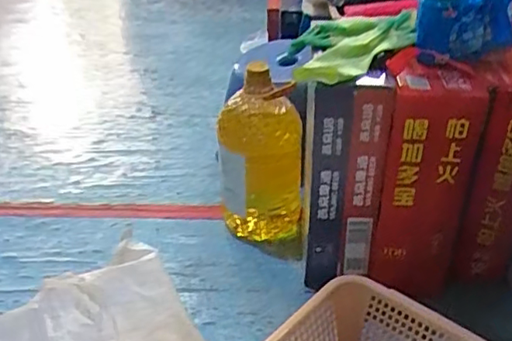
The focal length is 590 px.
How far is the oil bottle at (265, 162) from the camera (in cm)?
114.0
